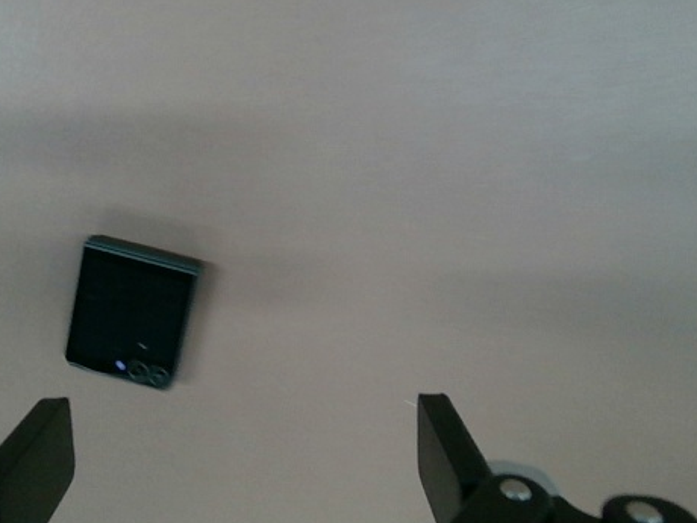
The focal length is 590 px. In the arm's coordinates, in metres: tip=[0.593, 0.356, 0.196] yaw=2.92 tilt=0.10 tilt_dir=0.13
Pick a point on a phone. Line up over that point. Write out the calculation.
Phone: pixel (132, 313)
Where the gripper would land: (293, 244)
Error right in the picture ≈ -0.097 m
Error up in the picture ≈ -0.041 m
Picture right, in the arm's axes = (cos(yaw), sin(yaw)) = (cos(2.92), sin(2.92)) = (-0.976, 0.220)
Picture up, in the arm's axes = (-sin(yaw), cos(yaw)) = (-0.220, -0.976)
Move = error right * picture right + error up * picture up = -0.097 * (-0.976, 0.220) + (-0.041) * (-0.220, -0.976) = (0.104, 0.019) m
Goal = tip + move = (0.593, 0.356) + (0.104, 0.019) = (0.697, 0.375) m
Length of the move = sqrt(0.104^2 + 0.019^2) = 0.106 m
Lined up before the move (within 0.02 m)? 0.106 >= 0.02, so no
